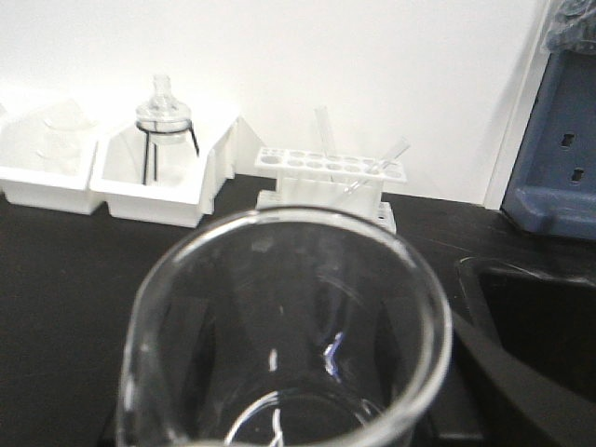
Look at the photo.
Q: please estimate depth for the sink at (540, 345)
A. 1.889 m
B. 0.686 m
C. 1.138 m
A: B
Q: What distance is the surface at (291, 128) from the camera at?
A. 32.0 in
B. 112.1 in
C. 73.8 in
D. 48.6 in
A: A
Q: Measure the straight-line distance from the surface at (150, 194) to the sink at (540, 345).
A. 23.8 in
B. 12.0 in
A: A
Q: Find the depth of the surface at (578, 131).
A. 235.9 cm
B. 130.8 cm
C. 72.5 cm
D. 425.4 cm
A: C
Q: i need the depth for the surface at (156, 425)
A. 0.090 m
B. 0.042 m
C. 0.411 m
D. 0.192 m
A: A
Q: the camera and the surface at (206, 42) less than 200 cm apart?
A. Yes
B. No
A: A
